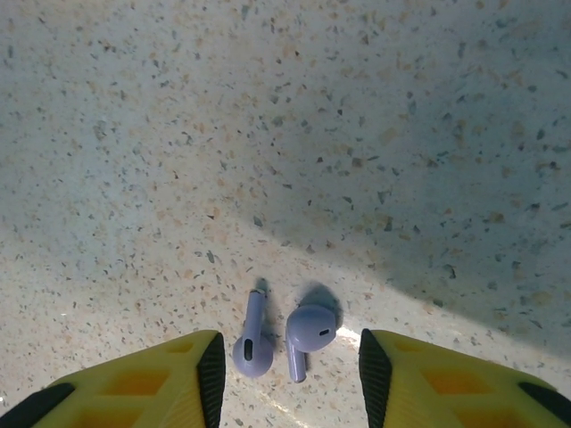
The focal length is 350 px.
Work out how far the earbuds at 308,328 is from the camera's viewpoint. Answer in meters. 0.112m
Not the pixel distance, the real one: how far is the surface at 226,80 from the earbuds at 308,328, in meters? 0.087m
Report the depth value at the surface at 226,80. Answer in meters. 0.118m
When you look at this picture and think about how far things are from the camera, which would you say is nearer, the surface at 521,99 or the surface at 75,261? the surface at 521,99
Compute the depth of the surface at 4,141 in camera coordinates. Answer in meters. 0.177m
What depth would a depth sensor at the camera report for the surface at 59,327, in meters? 0.191m
